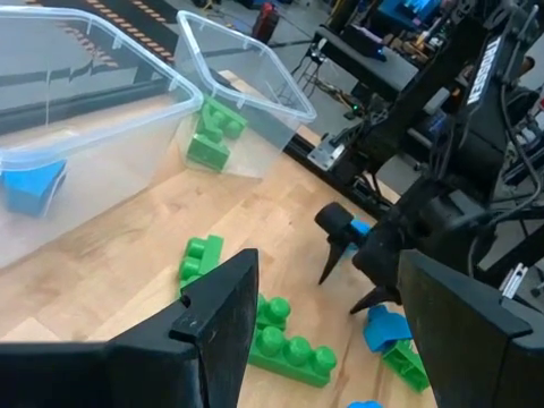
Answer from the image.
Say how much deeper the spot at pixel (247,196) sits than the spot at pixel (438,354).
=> My estimate is 52.2 centimetres.
